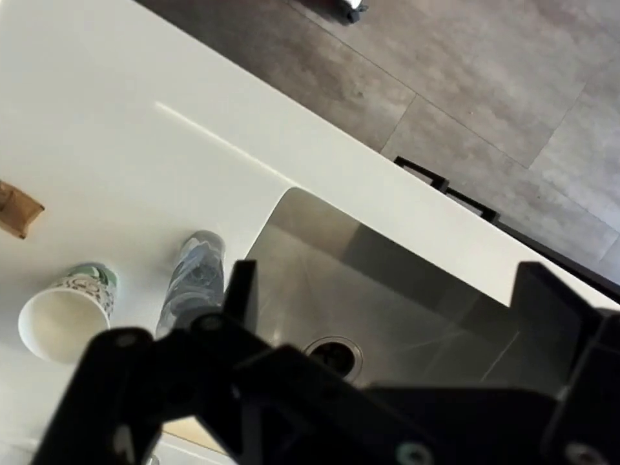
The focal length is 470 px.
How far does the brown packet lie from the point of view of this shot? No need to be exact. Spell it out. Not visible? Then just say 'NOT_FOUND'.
Twenty-one inches.
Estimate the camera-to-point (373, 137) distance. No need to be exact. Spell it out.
Fifty-eight inches.
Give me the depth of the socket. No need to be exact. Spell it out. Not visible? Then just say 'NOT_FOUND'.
NOT_FOUND
